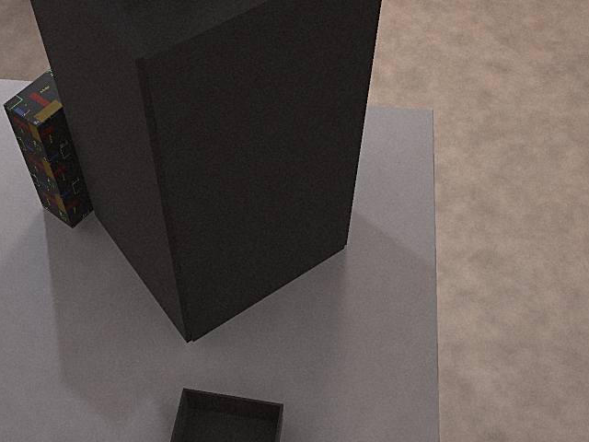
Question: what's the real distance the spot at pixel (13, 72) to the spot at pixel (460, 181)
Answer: 127.7 cm

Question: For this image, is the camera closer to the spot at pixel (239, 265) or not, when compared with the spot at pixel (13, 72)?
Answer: Yes

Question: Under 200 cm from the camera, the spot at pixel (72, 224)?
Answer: Yes

